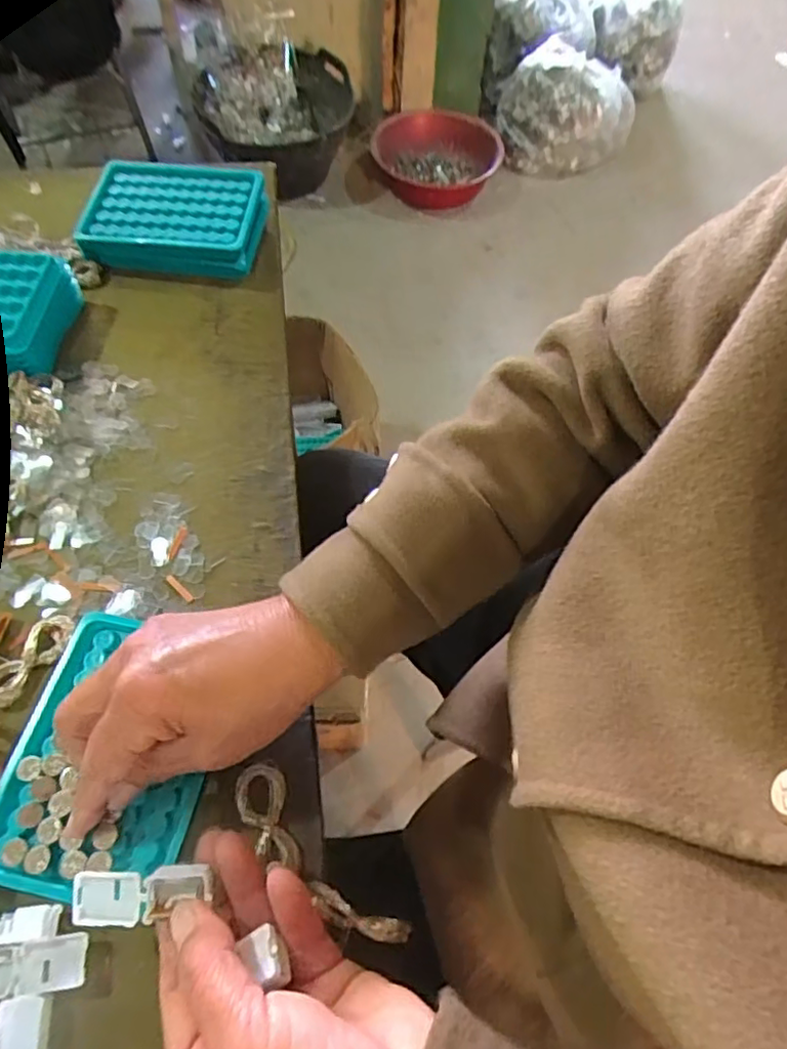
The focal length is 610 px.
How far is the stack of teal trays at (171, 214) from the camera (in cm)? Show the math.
Opposite edges: (82, 213), (266, 227)
Physical size ≈ 14.9 cm
Size in the image = √((266 − 82)² + (227 − 213)²) = 185 px
Depth = focal length × physical size ÷ size in the image = 610 × 14.9 ÷ 185 = 49.1 cm
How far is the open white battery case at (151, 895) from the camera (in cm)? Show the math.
Opposite edges: (71, 902), (213, 892)
Physical size ≈ 5.8 cm
Size in the image = √((213 − 71)² + (902 − 892)²) = 142 px
Depth = focal length × physical size ÷ size in the image = 610 × 5.8 ÷ 142 = 24.9 cm
